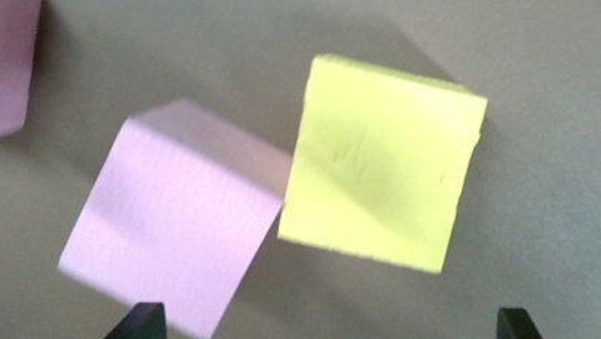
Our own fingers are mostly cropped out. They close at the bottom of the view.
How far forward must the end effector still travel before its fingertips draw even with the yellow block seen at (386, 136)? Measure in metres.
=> approximately 0.031 m
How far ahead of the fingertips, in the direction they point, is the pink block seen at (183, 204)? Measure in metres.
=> approximately 0.030 m
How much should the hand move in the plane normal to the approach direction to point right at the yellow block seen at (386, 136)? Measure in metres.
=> right 0.017 m, then up 0.056 m
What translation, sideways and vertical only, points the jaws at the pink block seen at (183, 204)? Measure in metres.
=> left 0.053 m, then up 0.032 m
